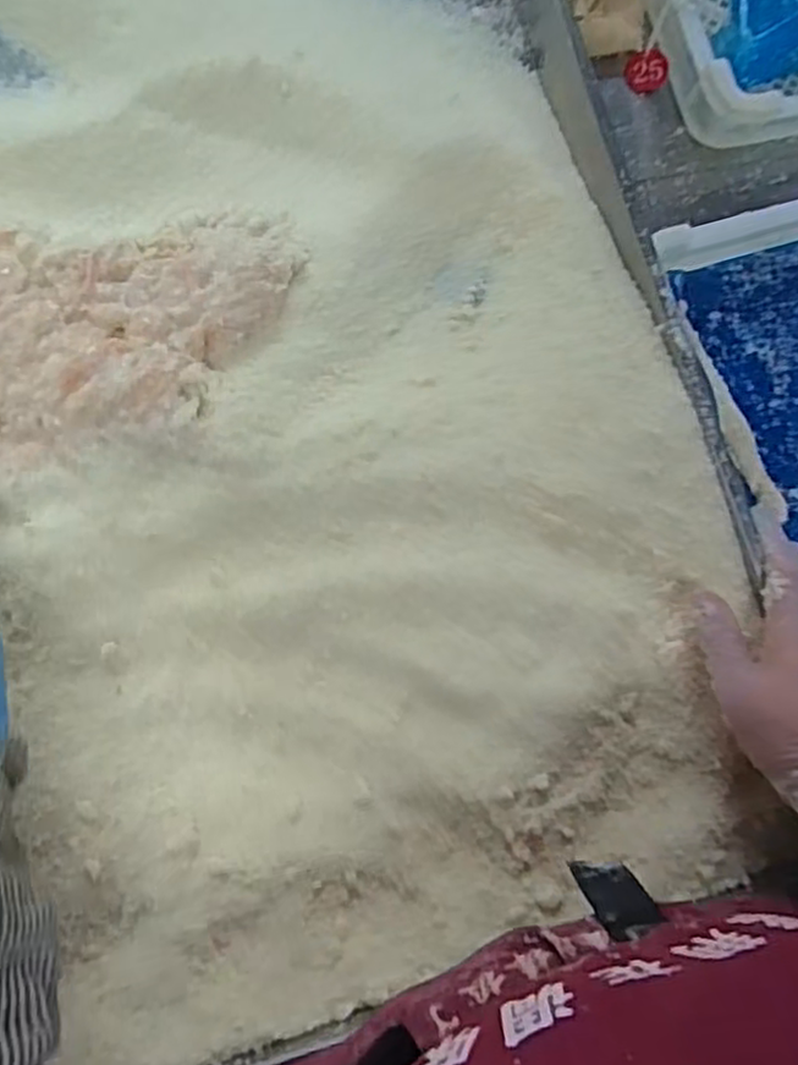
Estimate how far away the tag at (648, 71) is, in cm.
64.1
